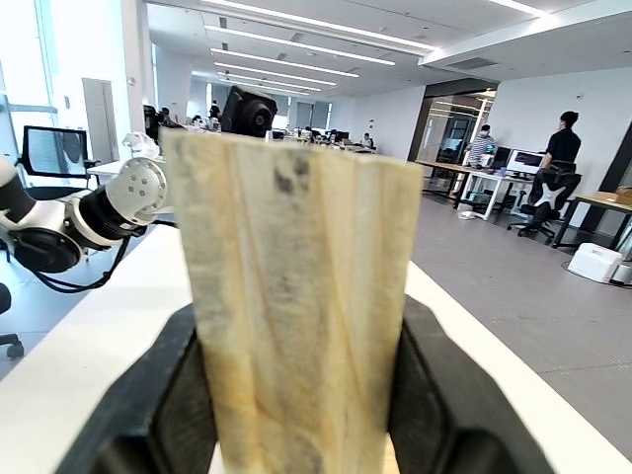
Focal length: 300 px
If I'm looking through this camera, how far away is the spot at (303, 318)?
6.1 centimeters.
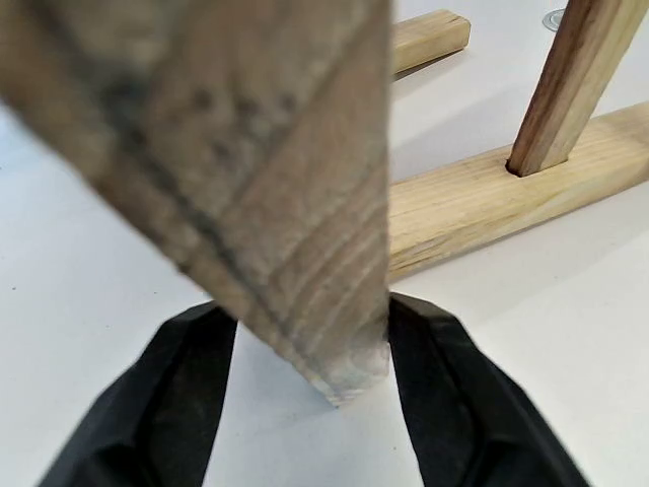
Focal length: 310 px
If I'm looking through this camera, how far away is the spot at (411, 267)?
14.2 centimeters.
